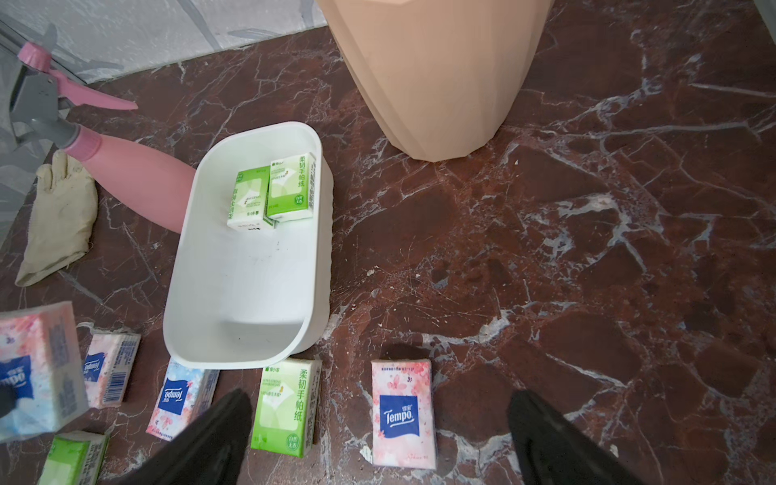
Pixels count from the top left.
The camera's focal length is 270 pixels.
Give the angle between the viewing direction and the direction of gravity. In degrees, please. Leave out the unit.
23
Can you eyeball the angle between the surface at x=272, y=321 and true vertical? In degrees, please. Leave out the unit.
89
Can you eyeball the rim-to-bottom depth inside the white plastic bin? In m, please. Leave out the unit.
0.062
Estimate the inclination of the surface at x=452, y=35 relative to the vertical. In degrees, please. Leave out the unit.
8
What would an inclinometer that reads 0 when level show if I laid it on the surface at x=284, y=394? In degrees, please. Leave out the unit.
1
